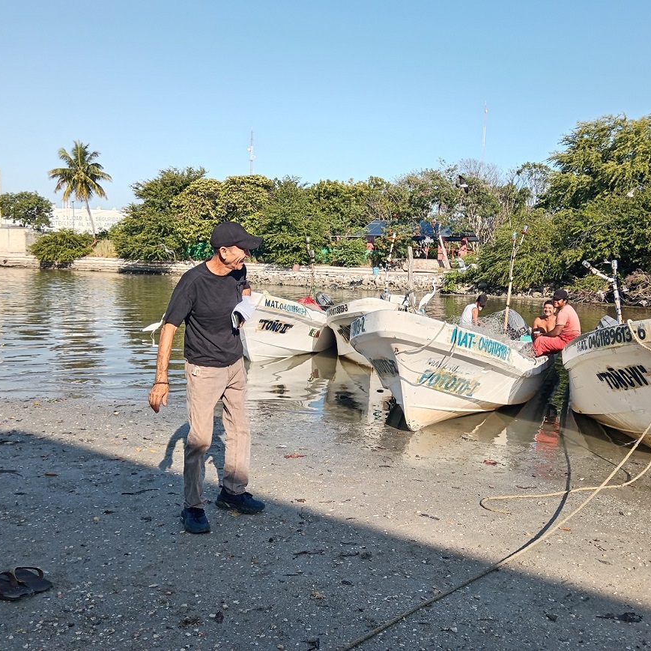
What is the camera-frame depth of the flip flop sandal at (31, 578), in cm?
305.6
